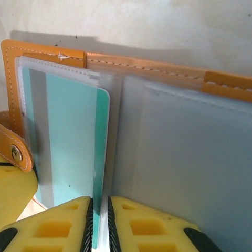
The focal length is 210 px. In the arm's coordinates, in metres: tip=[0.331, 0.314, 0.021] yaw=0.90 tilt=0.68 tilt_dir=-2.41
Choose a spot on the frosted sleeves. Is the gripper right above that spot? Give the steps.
Frosted sleeves: pixel (194, 158)
Going straight down, the gripper lands at: (101, 206)
Error right in the image: about 0.034 m
Error up in the image: about 0.034 m
Image right, in the arm's axes = (cos(yaw), sin(yaw)) = (cos(0.90), sin(0.90)) = (0.622, 0.783)
Image up, in the arm's axes = (-sin(yaw), cos(yaw)) = (-0.783, 0.622)
Move = error right * image right + error up * image up = 0.034 * (0.622, 0.783) + 0.034 * (-0.783, 0.622) = (-0.005, 0.048) m
Goal = tip + move = (0.331, 0.314) + (-0.005, 0.048) = (0.326, 0.362) m
Distance to move = sqrt((-0.005)^2 + 0.048^2) = 0.048 m
Lined up (within 0.02 m)? 0.048 >= 0.02, so no
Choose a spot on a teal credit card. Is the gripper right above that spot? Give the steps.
Teal credit card: pixel (71, 136)
Going straight down, the gripper lands at: (101, 206)
Error right in the image: about -0.016 m
Error up in the image: about 0.030 m
Image right, in the arm's axes = (cos(yaw), sin(yaw)) = (cos(0.90), sin(0.90)) = (0.622, 0.783)
Image up, in the arm's axes = (-sin(yaw), cos(yaw)) = (-0.783, 0.622)
Move = error right * image right + error up * image up = -0.016 * (0.622, 0.783) + 0.030 * (-0.783, 0.622) = (-0.033, 0.006) m
Goal = tip + move = (0.331, 0.314) + (-0.033, 0.006) = (0.298, 0.320) m
Distance to move = sqrt((-0.033)^2 + 0.006^2) = 0.034 m
Lined up (within 0.02 m)? 0.034 >= 0.02, so no
